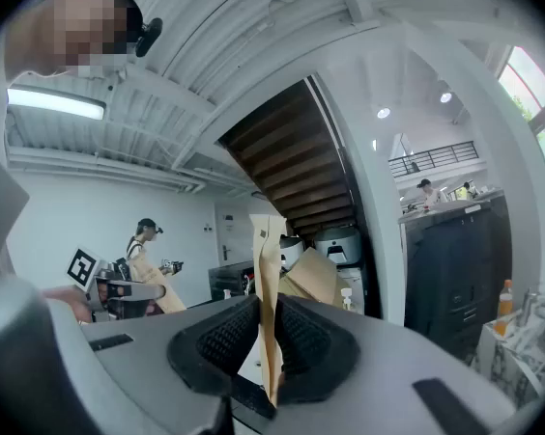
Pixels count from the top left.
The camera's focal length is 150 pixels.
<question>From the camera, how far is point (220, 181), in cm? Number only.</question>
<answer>267.6</answer>
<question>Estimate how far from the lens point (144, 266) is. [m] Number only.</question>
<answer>0.219</answer>
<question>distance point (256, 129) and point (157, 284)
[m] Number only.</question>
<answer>1.892</answer>
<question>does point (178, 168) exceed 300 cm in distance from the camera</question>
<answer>no</answer>
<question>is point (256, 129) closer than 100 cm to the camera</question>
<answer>no</answer>
